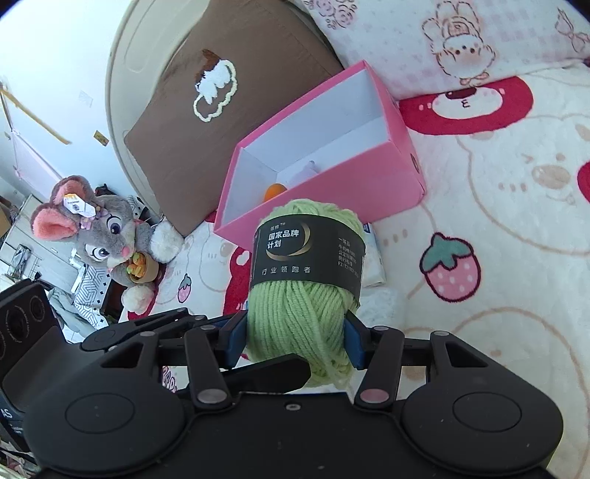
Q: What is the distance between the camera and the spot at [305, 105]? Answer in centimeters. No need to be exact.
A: Roughly 40 cm.
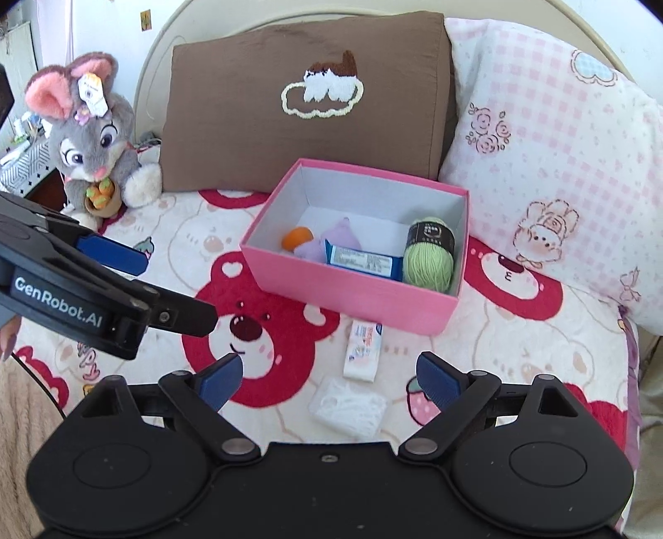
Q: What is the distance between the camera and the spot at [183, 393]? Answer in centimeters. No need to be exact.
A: Roughly 7 cm.
